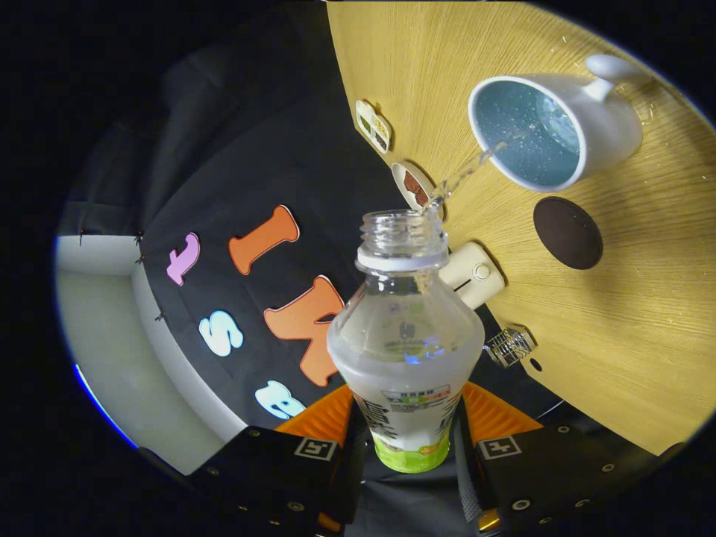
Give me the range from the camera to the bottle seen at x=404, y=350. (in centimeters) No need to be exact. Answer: 8
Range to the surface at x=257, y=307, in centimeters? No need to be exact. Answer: 81
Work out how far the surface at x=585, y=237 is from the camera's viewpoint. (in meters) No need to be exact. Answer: 0.16
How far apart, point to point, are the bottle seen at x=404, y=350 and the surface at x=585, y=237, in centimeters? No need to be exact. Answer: 23
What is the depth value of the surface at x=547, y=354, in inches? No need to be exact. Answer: 15
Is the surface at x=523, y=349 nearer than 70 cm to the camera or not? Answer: Yes
